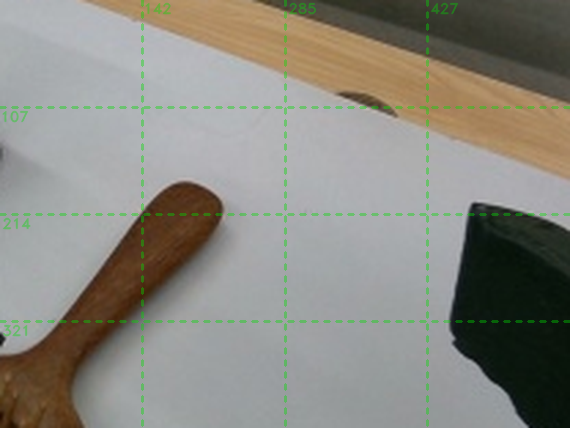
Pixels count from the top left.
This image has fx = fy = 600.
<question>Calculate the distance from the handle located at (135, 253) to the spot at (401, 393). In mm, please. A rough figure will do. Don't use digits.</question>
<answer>One hundred twelve millimetres</answer>
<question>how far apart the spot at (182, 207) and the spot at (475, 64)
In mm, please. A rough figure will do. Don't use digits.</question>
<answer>One thousand three hundred sixty-eight millimetres</answer>
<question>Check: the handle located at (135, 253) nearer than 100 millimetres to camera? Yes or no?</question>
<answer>No</answer>
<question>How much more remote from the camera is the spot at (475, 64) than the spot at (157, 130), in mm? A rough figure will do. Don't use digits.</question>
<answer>One thousand one hundred seventy-eight millimetres</answer>
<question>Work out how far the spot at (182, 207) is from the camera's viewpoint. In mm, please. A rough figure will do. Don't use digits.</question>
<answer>Two hundred forty-eight millimetres</answer>
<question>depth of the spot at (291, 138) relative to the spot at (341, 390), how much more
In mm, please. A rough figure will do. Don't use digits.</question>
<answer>Eighty-seven millimetres</answer>
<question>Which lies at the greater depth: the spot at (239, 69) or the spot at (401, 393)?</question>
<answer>The spot at (239, 69)</answer>
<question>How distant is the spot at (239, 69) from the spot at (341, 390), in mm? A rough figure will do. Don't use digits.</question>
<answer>One hundred ninety-six millimetres</answer>
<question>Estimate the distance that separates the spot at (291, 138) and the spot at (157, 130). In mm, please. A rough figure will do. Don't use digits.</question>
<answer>Seventy millimetres</answer>
